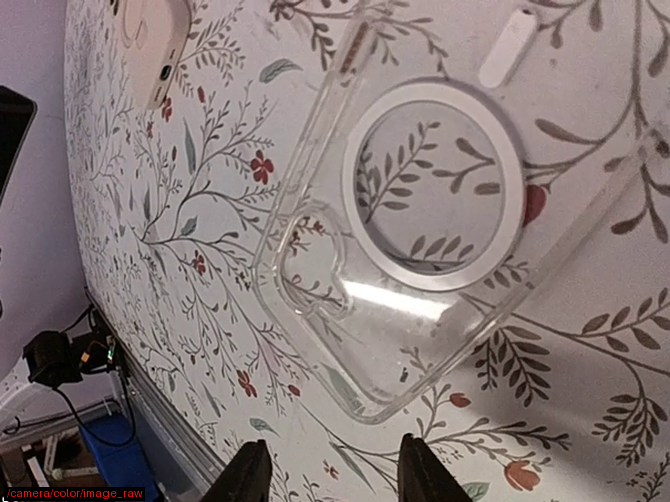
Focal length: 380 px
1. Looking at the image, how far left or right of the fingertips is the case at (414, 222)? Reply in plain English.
Should be 2.3 cm to the right.
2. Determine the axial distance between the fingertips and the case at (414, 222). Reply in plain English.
3.4 cm along the approach axis.
